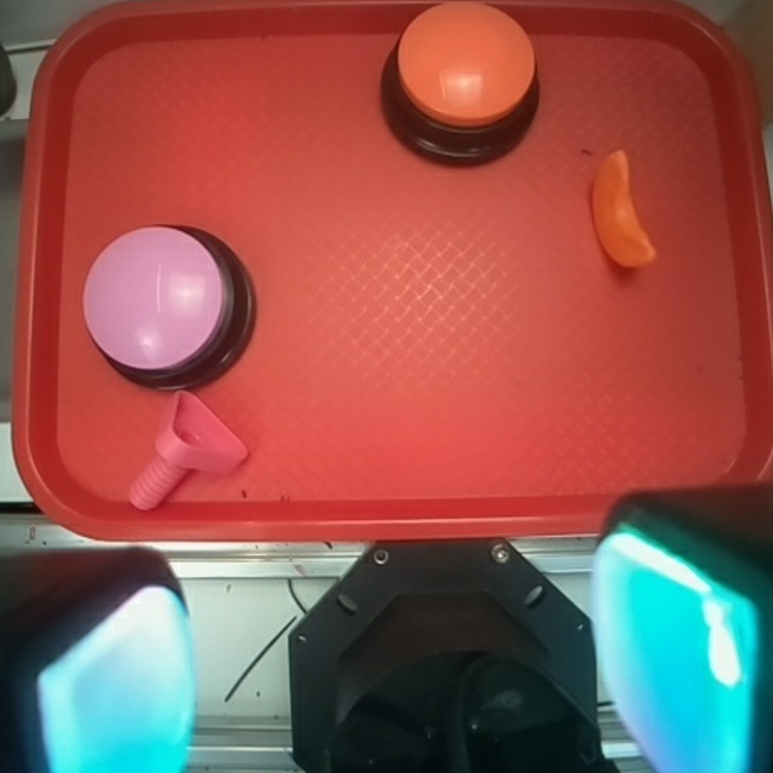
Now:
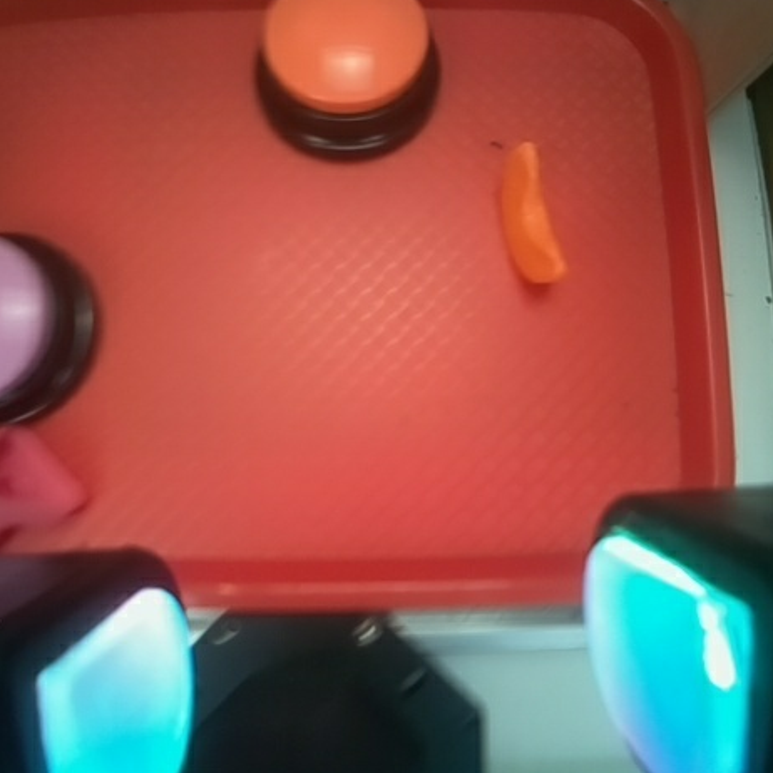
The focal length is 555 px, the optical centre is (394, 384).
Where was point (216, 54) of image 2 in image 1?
[344, 72]
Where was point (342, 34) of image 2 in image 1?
[466, 59]
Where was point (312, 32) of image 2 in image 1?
[441, 58]
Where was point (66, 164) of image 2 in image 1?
[217, 167]
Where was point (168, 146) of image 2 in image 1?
[307, 152]
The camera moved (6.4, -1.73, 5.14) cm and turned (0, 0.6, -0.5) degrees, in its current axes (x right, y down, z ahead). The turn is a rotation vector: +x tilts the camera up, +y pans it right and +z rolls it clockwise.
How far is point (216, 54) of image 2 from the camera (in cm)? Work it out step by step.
Same point in image 1: (344, 72)
Lens distortion: too large to triangulate
Depth ≈ 29.4 cm
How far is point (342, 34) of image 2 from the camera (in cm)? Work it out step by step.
Same point in image 1: (466, 59)
Lens distortion: too large to triangulate
Depth ≈ 25.5 cm
